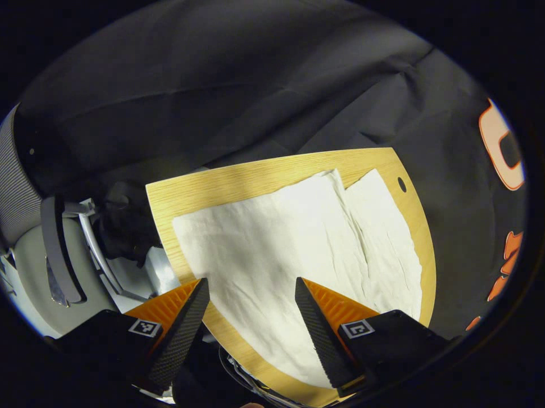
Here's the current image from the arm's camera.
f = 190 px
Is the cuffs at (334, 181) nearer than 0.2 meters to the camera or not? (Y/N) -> N
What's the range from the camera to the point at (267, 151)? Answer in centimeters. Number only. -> 75
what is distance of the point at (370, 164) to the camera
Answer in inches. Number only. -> 14
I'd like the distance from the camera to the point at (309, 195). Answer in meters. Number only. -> 0.24
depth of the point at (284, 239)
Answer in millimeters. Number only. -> 212
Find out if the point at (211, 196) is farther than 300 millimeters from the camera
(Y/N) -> N
